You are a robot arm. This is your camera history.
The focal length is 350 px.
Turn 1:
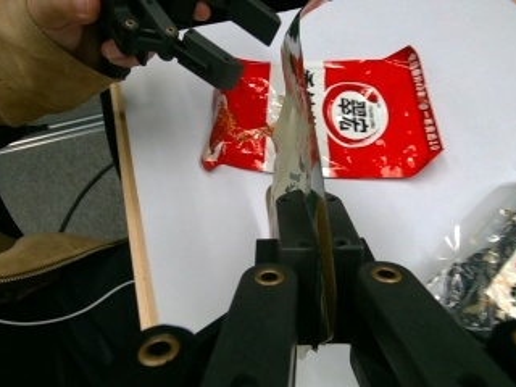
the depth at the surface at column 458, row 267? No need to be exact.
9in
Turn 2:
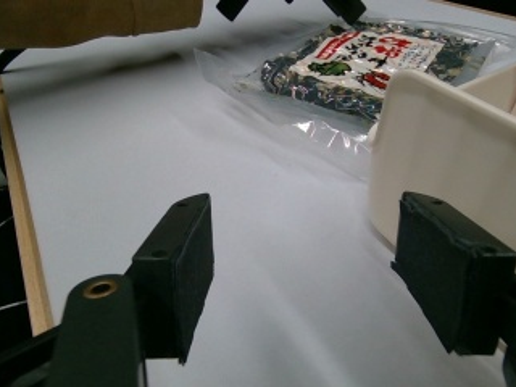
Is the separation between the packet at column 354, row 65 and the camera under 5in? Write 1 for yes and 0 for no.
0
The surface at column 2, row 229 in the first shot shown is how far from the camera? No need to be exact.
16in
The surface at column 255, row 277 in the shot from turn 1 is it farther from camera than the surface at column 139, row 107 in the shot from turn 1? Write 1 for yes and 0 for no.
0
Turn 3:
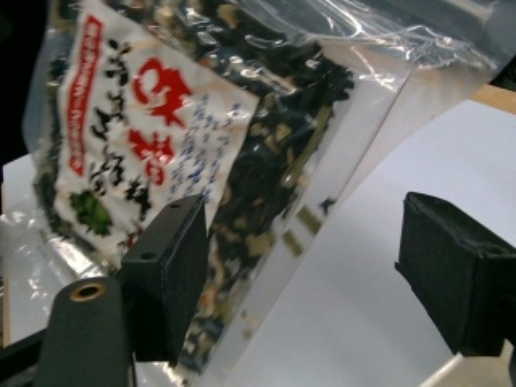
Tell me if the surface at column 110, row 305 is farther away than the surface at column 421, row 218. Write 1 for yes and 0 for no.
0
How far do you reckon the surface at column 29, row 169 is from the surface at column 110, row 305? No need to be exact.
20in
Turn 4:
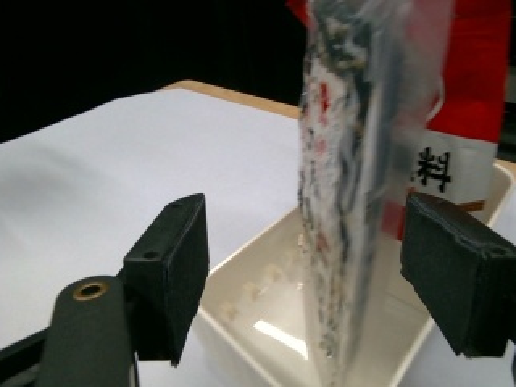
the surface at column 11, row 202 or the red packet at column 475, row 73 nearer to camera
the red packet at column 475, row 73
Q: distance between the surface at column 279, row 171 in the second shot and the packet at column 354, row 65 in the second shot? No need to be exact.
5in
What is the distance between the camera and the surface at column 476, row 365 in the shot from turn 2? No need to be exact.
5in
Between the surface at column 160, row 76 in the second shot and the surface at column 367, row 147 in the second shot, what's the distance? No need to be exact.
9in
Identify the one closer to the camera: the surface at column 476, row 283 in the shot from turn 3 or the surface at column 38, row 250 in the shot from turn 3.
the surface at column 476, row 283 in the shot from turn 3
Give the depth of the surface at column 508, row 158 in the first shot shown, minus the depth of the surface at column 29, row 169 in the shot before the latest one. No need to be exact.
-7in
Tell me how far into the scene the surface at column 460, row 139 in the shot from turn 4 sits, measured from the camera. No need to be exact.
8in
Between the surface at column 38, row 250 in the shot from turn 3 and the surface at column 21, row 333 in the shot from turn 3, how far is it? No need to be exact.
4in
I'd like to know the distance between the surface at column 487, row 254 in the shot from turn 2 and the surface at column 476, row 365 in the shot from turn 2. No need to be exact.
4in
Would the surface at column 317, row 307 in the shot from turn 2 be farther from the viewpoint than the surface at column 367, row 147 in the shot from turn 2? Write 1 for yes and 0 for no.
0
